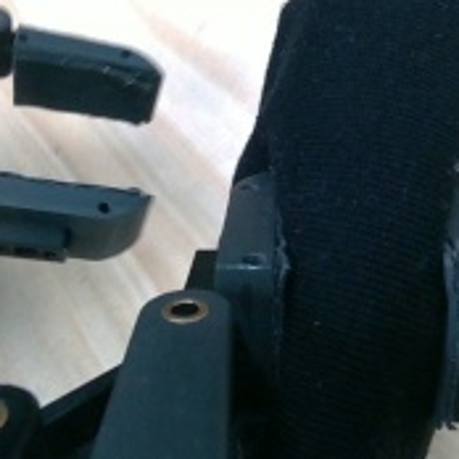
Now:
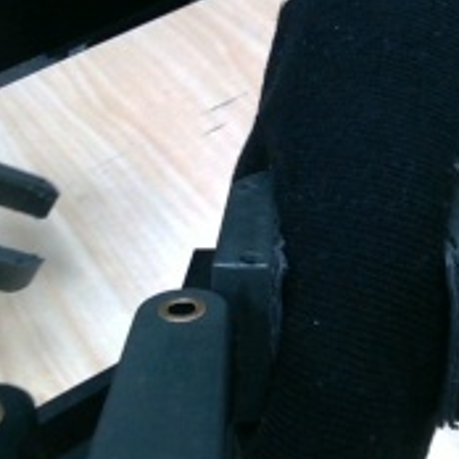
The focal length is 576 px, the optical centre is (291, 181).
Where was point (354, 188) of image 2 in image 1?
moved
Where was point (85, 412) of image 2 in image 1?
on the gripper
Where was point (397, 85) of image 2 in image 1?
moved
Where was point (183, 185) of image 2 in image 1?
out of view
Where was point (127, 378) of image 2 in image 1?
on the gripper
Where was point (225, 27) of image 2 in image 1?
out of view
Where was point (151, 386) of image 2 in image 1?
on the gripper
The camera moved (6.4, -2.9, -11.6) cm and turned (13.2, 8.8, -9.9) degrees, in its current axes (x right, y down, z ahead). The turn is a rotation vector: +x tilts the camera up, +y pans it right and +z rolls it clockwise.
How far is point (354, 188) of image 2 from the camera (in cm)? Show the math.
Match in image 1: it moved, so can't triangulate
Depth: about 8.0 cm
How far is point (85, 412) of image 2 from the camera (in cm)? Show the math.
Match in image 1: it moves with the camera, so can't triangulate
Depth: about 6.8 cm
